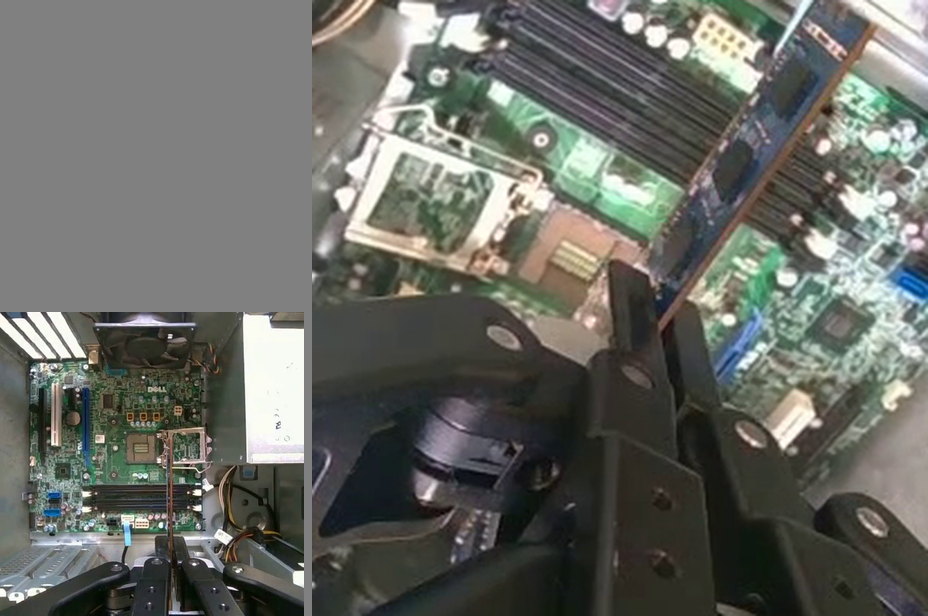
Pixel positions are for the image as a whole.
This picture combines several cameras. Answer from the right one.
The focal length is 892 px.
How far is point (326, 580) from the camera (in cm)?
30.2
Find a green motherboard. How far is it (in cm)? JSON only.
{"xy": [884, 291], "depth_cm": 36.6}
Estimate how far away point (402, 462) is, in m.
0.106
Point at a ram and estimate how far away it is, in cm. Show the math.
Pixel: (760, 147)
Edge pixels: (659, 285), (843, 10)
Size in pixels = sqrt((843 - 659)^2 + (285 - 10)^2) = 331 px
Real size: about 5.1 cm
Depth = focal length * real size / size in pixels = 892 * 5.1 / 331 = 13.7 cm
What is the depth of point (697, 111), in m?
0.322
